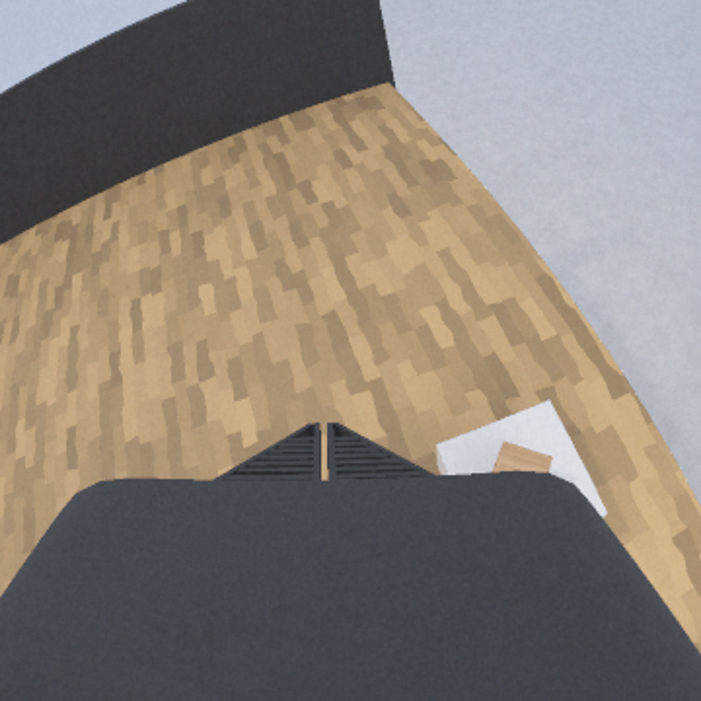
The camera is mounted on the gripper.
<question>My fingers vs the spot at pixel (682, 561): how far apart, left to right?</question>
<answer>30.4 centimetres right.</answer>
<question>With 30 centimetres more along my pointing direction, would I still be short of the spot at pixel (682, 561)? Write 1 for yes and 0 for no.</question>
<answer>0</answer>
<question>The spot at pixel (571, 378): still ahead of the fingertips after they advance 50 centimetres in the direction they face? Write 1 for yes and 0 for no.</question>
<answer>0</answer>
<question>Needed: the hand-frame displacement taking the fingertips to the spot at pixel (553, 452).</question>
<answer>18.4 centimetres right; 12.4 centimetres down; 21.1 centimetres forward.</answer>
